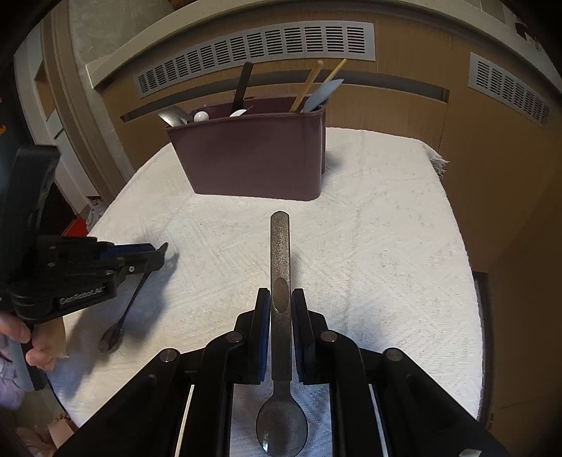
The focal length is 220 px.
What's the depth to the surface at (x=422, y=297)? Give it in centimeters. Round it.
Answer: 15 centimeters.
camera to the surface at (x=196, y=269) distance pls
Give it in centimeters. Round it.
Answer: 20 centimeters.
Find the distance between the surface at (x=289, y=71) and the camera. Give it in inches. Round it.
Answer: 13 inches.
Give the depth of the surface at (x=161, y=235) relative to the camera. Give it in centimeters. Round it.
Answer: 24 centimeters.
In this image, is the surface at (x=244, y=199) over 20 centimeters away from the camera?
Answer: Yes.
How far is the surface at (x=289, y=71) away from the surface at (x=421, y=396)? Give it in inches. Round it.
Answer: 19 inches.
